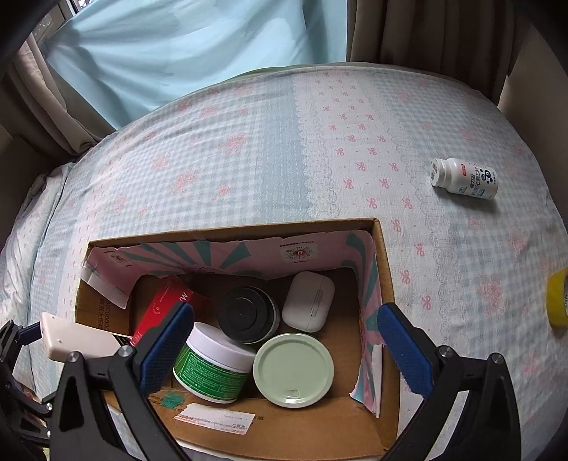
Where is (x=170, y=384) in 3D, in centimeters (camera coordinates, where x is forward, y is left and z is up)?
(19.4, 13.6, -17.3)

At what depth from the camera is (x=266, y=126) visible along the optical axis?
13.71 inches

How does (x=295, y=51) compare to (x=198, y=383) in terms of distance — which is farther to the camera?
(x=295, y=51)

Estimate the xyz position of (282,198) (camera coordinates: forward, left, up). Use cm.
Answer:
(27.8, 0.3, 5.2)

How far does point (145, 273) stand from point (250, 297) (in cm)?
17.3

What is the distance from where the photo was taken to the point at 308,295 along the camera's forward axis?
20.9 centimetres

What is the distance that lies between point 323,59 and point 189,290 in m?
0.877

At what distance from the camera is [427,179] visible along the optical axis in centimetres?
25.6

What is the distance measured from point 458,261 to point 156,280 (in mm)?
388

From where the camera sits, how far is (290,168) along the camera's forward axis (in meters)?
0.297

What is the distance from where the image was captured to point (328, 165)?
288 millimetres

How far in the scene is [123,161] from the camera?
1.388 feet

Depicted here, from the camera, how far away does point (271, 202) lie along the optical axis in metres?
0.279

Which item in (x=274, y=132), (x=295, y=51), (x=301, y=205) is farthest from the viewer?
(x=295, y=51)

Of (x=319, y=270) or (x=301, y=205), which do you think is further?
(x=301, y=205)

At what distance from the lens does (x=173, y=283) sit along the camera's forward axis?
216mm

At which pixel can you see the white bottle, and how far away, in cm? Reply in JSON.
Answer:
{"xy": [465, 177], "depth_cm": 20.5}

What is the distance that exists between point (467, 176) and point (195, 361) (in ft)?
1.211

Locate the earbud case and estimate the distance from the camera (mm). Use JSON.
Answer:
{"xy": [308, 305], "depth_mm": 205}
